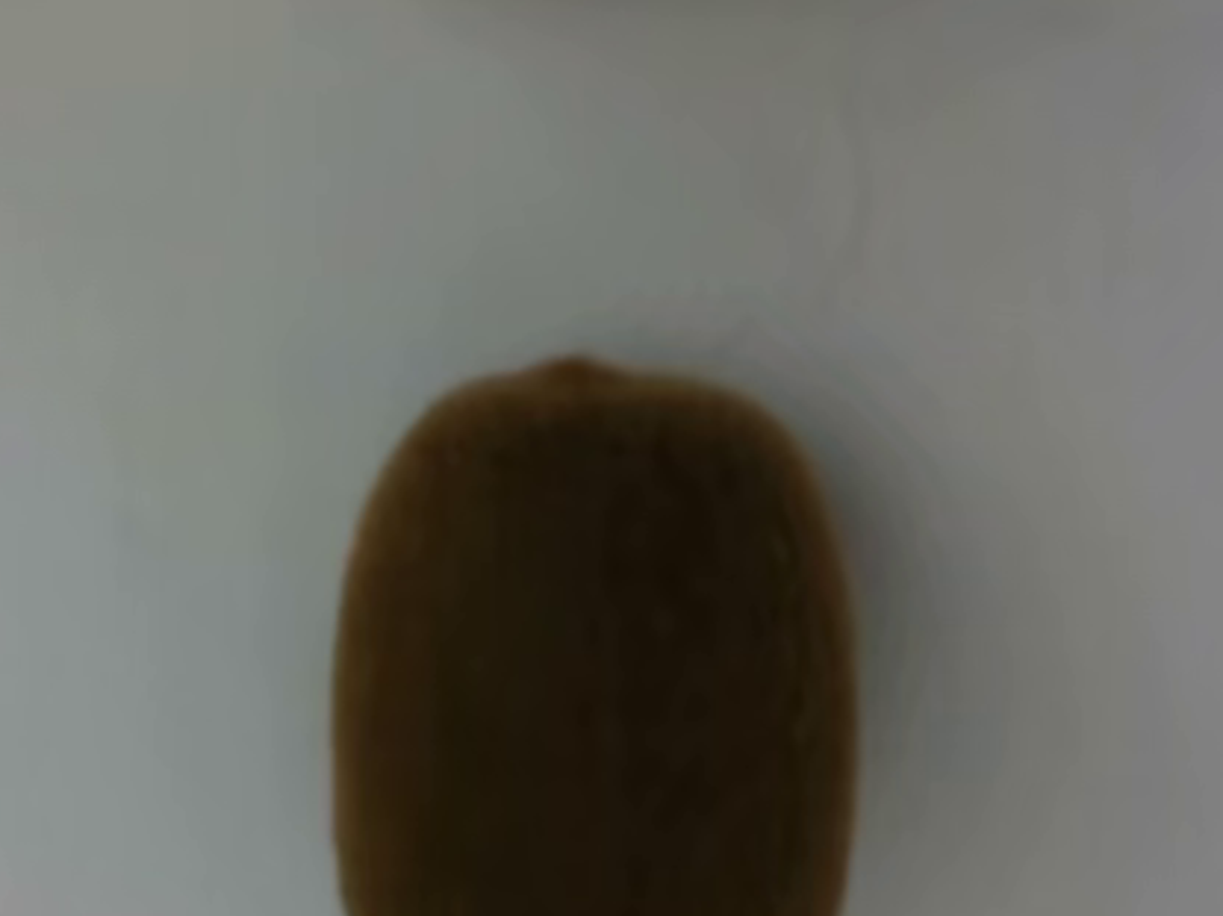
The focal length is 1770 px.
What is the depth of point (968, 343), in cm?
20.3
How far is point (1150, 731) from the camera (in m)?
0.208
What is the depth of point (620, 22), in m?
0.201
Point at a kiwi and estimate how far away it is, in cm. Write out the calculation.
Position in the image: (596, 667)
Endpoints: (334, 737), (853, 737)
Span in pixels = 853 − 334 = 519 px
Actual span ≈ 5.5 cm
Distance = focal length × actual span ÷ span in pixels = 1770 × 5.5 ÷ 519 = 18.8 cm
